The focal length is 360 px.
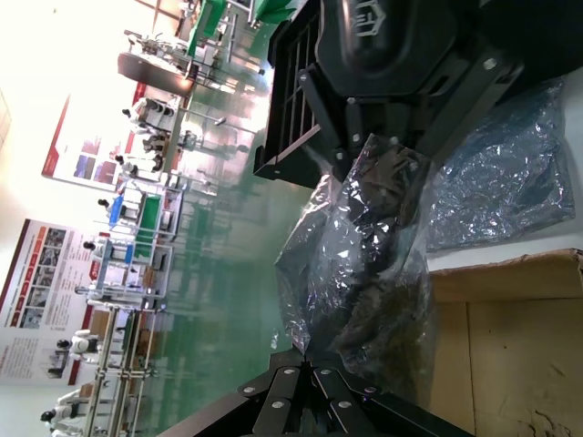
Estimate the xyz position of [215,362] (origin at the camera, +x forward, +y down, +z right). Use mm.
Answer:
(3626, 1488, -749)

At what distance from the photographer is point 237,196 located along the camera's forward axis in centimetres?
420.8

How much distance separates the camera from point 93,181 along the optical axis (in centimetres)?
705.7

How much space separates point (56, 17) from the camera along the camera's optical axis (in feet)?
22.65

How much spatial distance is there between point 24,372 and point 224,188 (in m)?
5.09

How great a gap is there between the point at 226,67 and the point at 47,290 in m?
5.16

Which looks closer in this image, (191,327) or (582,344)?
(582,344)

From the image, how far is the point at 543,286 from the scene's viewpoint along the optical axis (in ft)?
0.93

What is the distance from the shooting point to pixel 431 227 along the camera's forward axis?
1.526 ft

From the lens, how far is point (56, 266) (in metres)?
6.60

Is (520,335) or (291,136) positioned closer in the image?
(520,335)

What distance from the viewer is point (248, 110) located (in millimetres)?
4486

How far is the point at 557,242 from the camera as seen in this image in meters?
0.35

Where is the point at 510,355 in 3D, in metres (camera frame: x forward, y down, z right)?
(0.361, 0.142, 0.226)

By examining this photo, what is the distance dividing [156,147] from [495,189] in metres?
5.02

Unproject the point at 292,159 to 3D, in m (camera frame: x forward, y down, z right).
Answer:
(0.598, -0.095, 0.006)

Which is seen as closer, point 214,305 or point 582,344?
point 582,344

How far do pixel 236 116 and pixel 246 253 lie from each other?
2211mm

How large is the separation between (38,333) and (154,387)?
2494 mm

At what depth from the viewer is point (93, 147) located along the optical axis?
23.361ft

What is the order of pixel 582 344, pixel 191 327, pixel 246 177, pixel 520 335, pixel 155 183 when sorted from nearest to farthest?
pixel 582 344
pixel 520 335
pixel 246 177
pixel 191 327
pixel 155 183

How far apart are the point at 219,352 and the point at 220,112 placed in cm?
374.2

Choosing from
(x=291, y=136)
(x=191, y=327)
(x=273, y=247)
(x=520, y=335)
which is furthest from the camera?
(x=191, y=327)
